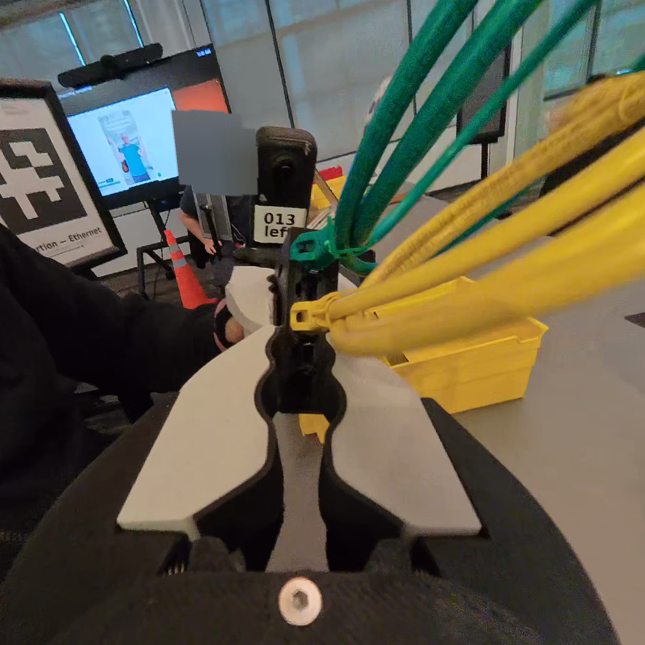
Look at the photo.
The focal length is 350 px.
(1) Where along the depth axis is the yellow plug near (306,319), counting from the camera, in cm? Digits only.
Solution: 13
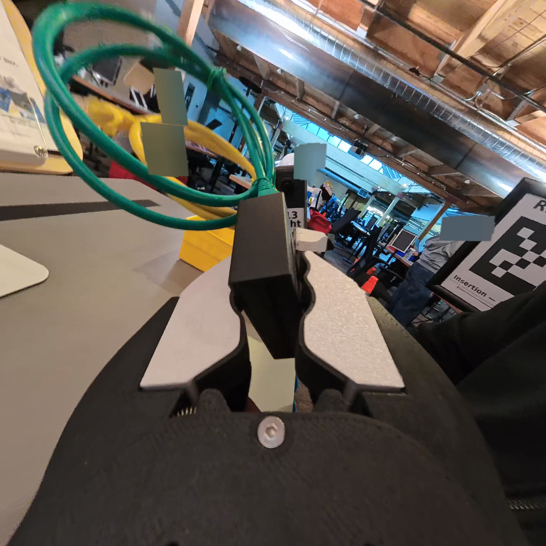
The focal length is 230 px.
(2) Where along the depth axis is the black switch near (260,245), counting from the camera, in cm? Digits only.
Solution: 10
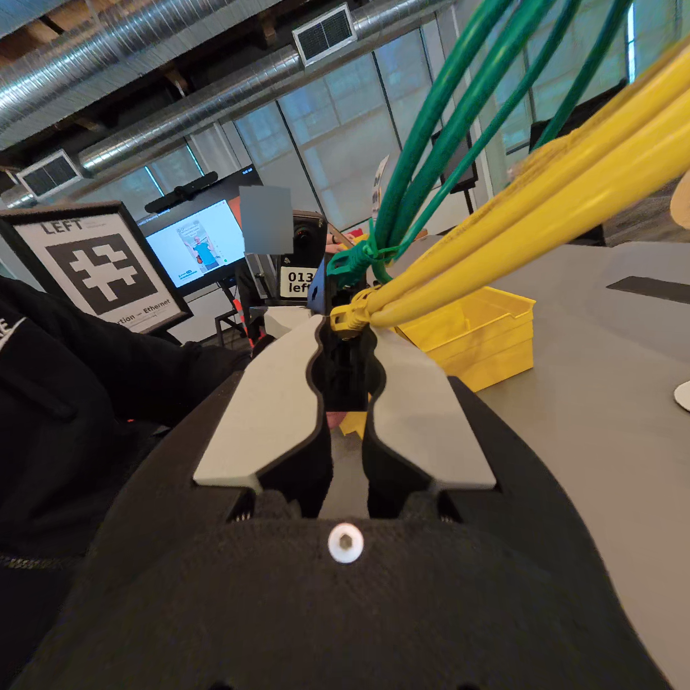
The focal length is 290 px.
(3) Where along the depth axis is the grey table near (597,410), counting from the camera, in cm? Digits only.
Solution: 31
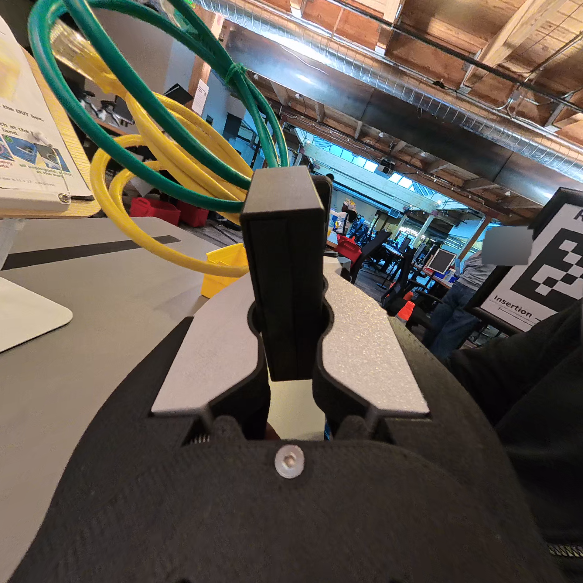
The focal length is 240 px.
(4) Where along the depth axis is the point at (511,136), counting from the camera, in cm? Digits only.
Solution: 316
